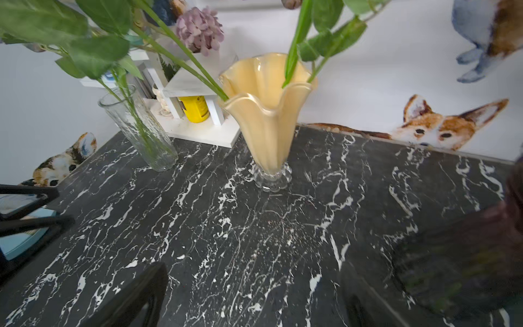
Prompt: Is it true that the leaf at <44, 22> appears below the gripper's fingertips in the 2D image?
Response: No.

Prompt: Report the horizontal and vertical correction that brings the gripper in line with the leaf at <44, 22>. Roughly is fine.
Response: 6 in left, 4 in up.

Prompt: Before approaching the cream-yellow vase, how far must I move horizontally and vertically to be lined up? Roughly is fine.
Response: 0 in right, 2 in up.

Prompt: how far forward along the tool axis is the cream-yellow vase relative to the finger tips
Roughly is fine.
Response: About 7 in.

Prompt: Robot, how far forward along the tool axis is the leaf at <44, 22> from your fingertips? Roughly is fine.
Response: About 3 in.

